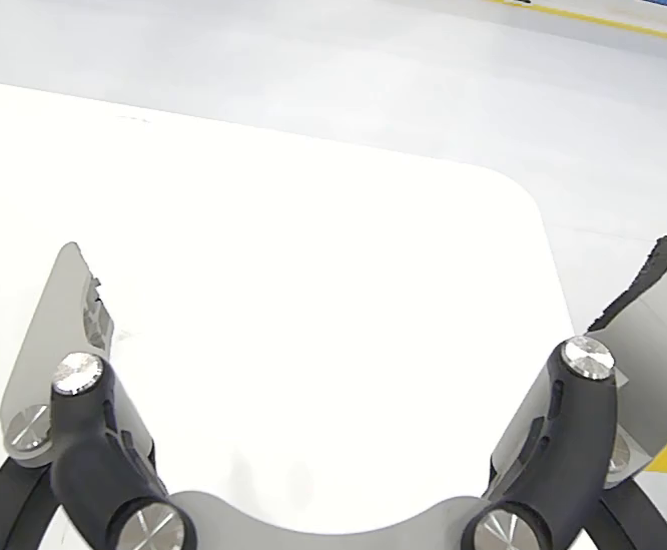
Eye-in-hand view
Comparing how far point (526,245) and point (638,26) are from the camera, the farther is point (638,26).
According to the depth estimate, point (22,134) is 38 cm from the camera.
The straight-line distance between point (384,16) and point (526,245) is 195 cm.
